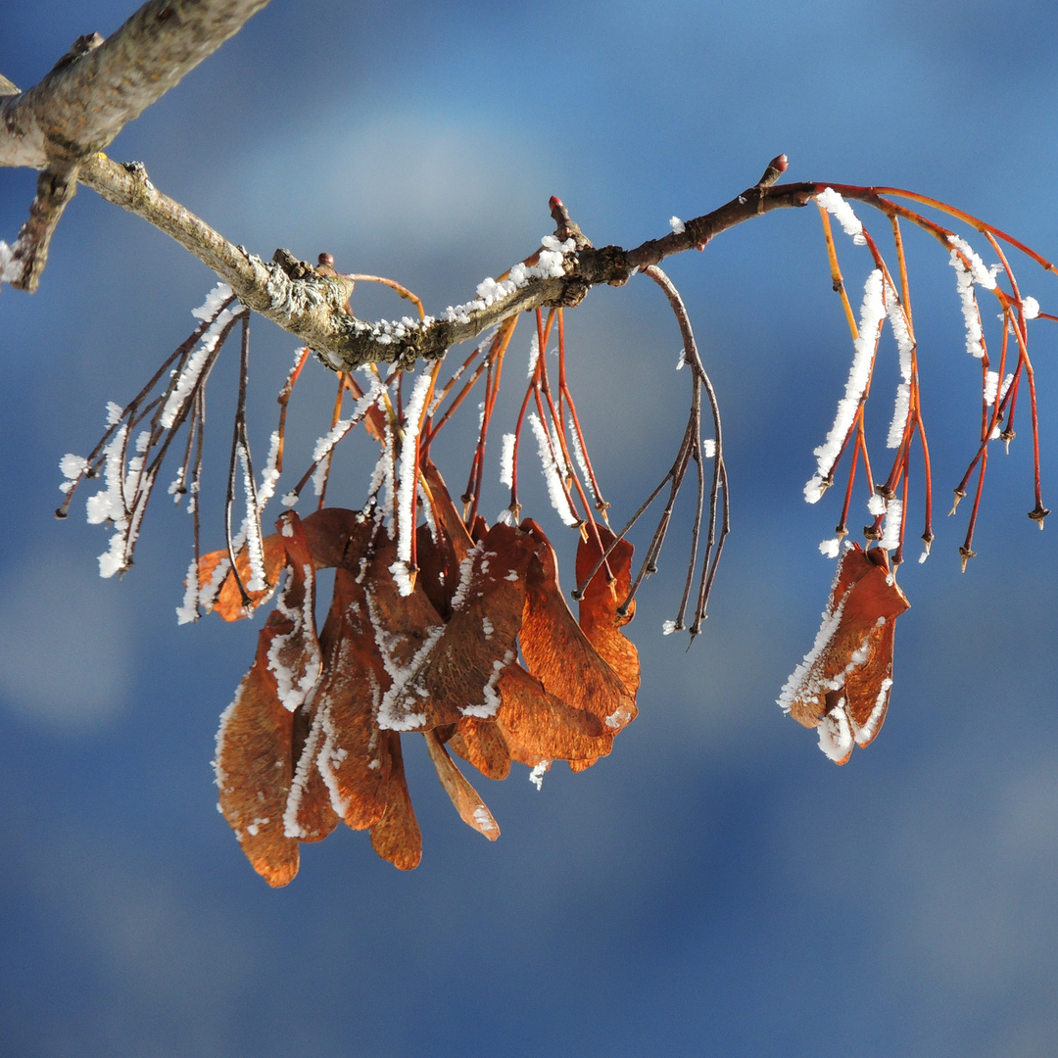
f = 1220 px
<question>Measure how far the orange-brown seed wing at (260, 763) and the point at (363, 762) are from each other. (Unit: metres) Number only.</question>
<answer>0.012</answer>
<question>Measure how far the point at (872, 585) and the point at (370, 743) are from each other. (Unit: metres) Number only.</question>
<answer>0.055</answer>
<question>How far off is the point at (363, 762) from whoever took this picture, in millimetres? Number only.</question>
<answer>128</answer>
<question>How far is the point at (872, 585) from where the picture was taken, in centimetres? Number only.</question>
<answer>13.0</answer>
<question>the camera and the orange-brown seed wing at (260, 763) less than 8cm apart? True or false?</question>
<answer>false</answer>
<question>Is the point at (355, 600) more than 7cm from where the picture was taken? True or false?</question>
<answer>true</answer>
